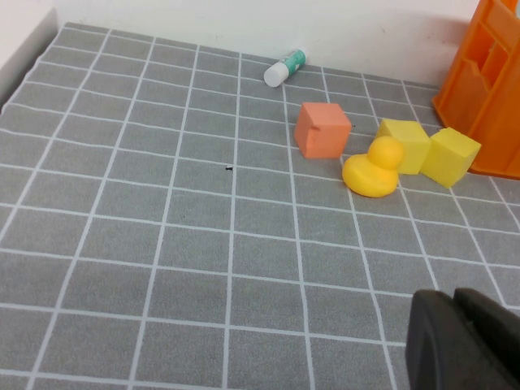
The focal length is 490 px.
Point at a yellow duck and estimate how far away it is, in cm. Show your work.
Position in the image: (370, 176)
Edges: (365, 196), (378, 137)
Size in pixels = √((378 - 365)² + (196 - 137)²) = 60 px
Actual size ≈ 5.4 cm
Depth = focal length × actual size / size in pixels = 490 × 5.4 / 60 = 44.1 cm
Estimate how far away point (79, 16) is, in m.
0.573
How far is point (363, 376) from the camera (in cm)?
29.5
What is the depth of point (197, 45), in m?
0.586
